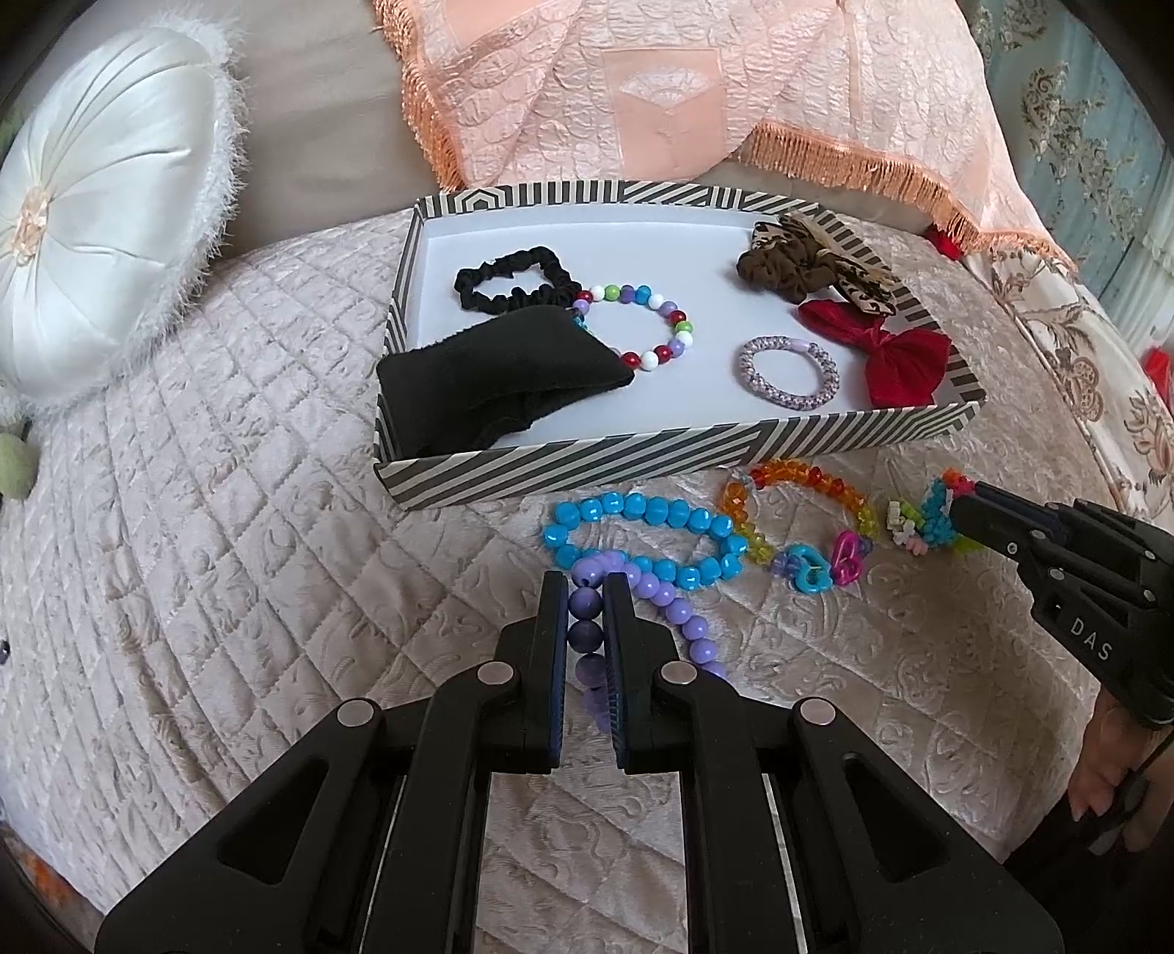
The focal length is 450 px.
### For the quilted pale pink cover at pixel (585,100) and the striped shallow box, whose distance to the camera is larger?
the quilted pale pink cover

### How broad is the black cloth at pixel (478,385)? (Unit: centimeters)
4.7 centimeters

